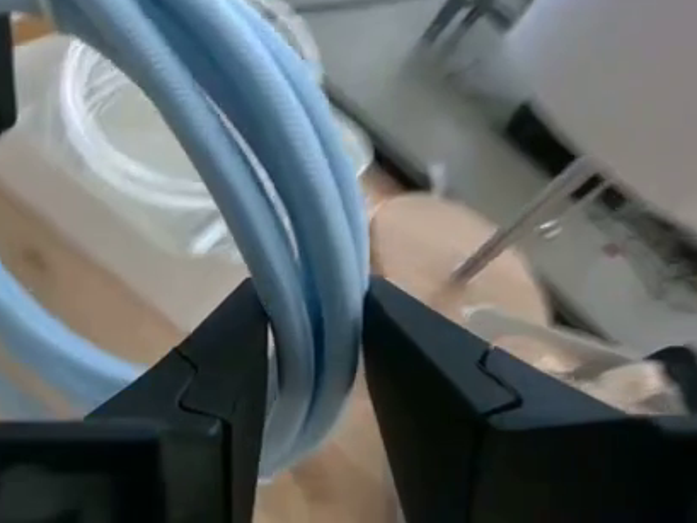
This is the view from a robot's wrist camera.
**Question:** The coil near 307,295 — how much sideways and how much up or down to line up?
**Answer:** 0.005 metres left / 0.010 metres up.

